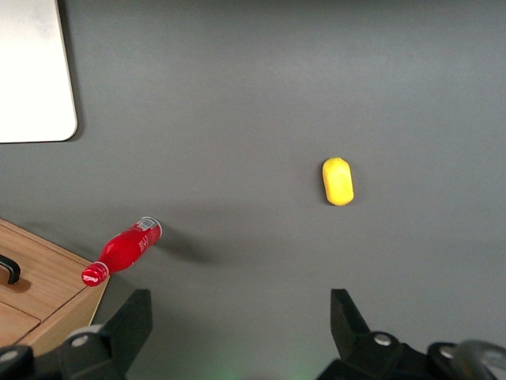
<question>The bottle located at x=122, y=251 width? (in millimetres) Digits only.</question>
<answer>50</answer>
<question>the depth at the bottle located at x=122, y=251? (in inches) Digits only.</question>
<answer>18.1</answer>
